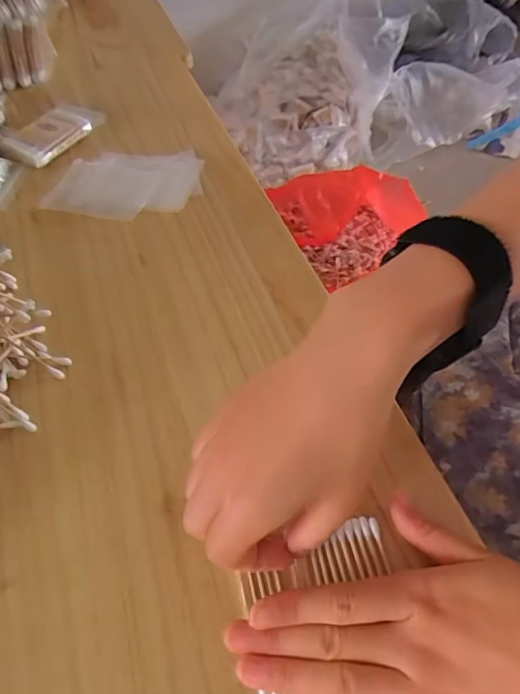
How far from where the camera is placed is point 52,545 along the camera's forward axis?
10.87 inches

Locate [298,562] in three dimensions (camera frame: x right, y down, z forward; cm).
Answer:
(2.1, 11.6, 26.3)

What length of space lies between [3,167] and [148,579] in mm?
387

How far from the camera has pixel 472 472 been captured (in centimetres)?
34.3

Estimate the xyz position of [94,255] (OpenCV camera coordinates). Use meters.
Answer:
(-0.134, -0.074, 0.393)

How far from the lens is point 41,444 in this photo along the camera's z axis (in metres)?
0.308

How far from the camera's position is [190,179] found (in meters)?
0.441

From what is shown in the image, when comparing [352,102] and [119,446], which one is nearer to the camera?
[119,446]

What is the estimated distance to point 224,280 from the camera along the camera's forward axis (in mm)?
381

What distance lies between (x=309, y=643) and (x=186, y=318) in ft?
0.720

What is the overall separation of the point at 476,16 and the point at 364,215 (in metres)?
0.792

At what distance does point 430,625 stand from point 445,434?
0.155 metres

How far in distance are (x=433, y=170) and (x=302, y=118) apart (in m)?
0.365

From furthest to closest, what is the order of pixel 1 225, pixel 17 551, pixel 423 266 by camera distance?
pixel 1 225 > pixel 17 551 > pixel 423 266

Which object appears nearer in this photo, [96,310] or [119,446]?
[119,446]

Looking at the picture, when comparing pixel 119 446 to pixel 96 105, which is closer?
pixel 119 446

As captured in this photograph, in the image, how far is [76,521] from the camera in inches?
11.11

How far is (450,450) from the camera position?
0.350 meters

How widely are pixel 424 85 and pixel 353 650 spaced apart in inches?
54.49

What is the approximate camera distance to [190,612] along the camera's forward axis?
0.252 metres

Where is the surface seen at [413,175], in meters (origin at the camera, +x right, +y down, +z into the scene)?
(0.398, -0.446, 1.269)

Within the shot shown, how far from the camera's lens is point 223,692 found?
0.234 meters

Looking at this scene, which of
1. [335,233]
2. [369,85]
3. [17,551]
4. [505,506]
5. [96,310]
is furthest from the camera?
[369,85]
